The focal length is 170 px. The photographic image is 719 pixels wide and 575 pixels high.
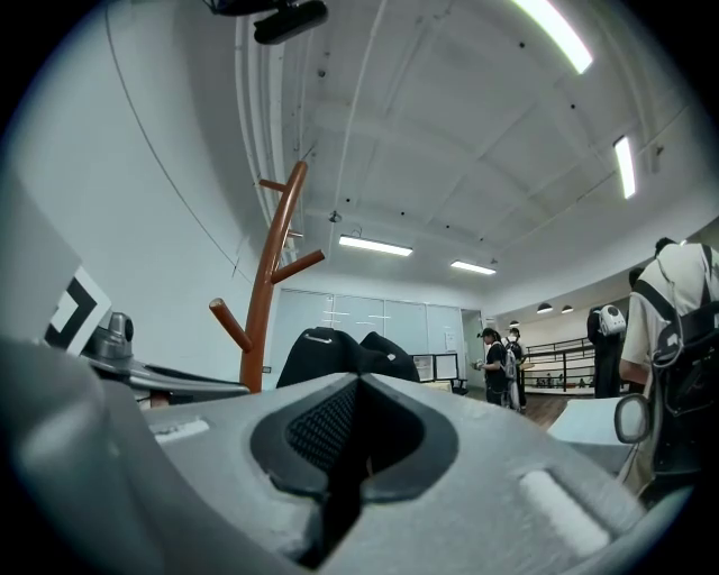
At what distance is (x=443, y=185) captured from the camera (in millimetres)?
2288

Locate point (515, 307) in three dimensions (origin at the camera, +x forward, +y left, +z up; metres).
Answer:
(3.045, -3.483, -0.436)

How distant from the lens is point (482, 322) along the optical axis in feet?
12.678

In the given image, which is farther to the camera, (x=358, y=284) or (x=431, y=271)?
(x=431, y=271)

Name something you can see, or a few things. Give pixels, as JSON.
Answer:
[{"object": "bag", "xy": [338, 353]}]

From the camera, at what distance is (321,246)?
3.360 metres

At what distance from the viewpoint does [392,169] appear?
213.6 cm

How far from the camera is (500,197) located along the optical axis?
2215 millimetres

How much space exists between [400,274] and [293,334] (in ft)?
8.353

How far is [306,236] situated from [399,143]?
7.666ft

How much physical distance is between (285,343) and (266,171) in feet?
8.588

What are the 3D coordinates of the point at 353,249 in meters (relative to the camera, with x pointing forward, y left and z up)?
(3.547, 0.163, 0.809)

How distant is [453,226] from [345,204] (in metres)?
2.187

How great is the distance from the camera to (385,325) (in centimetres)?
333.6

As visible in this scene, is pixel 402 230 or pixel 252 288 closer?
pixel 252 288

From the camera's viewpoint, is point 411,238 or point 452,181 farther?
point 411,238

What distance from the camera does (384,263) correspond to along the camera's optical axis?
3.748m

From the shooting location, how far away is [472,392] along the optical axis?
3.065 meters
